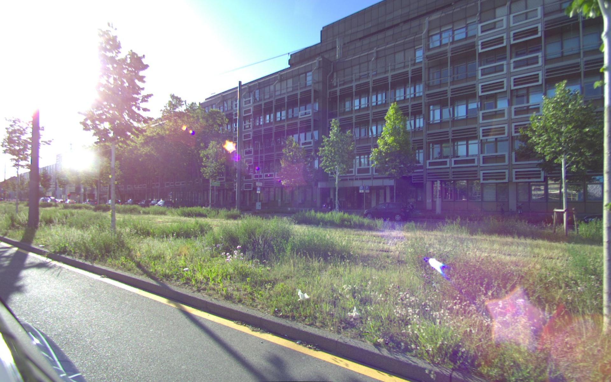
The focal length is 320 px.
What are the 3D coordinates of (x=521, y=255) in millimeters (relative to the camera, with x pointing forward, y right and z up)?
(7201, 5007, -1443)

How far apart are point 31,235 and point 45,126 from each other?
342 inches

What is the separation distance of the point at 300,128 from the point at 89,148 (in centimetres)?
5870

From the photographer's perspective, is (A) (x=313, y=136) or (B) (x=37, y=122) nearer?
(B) (x=37, y=122)

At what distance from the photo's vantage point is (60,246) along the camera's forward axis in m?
9.08

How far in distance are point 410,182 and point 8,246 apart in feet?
114

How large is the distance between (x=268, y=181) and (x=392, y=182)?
2120 cm

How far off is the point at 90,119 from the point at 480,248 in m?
11.1

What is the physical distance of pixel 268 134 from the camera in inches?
1986

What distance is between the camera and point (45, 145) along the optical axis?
17.1 meters

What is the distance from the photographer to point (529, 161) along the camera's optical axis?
27.4 m

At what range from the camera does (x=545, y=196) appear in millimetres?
27587

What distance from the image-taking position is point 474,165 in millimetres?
31068

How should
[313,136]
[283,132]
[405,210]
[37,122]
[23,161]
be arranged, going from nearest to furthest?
[37,122] < [23,161] < [405,210] < [313,136] < [283,132]

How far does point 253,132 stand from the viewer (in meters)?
51.4

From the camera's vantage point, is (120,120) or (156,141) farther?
(156,141)

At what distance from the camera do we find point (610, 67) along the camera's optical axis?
2.94 metres

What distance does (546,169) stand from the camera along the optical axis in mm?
22541

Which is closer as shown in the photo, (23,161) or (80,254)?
(80,254)

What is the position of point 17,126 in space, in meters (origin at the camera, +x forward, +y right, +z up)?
(16.37, -14.61, 3.15)

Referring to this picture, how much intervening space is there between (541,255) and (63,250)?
37.5 ft

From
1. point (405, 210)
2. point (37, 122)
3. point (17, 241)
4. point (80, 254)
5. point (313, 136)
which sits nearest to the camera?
point (80, 254)

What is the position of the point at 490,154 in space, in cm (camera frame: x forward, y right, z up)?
(2934, 1750, 318)
